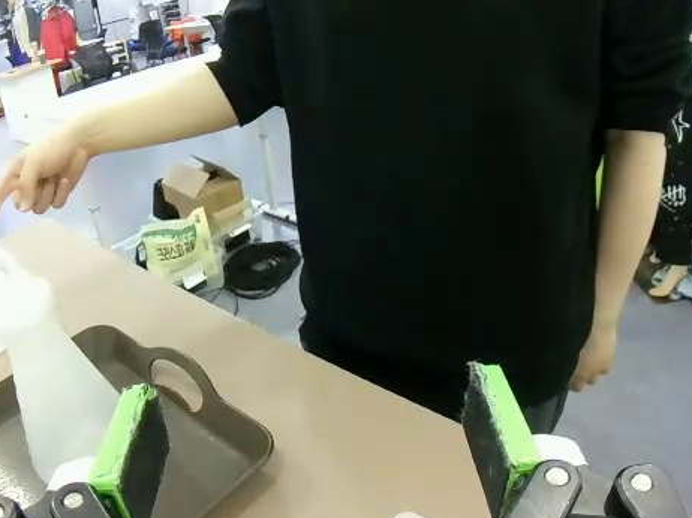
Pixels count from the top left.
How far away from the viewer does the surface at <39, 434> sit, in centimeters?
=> Roughly 34.5 cm from the viewpoint.
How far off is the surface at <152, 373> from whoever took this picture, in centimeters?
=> That's 50.5 cm.
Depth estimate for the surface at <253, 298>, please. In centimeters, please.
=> 212.4 cm or so.
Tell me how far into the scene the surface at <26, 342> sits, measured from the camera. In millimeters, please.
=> Maybe 322 mm.
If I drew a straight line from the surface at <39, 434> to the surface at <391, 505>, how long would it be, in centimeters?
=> Roughly 26.9 cm in a straight line.
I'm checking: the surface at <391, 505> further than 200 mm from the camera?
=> Yes
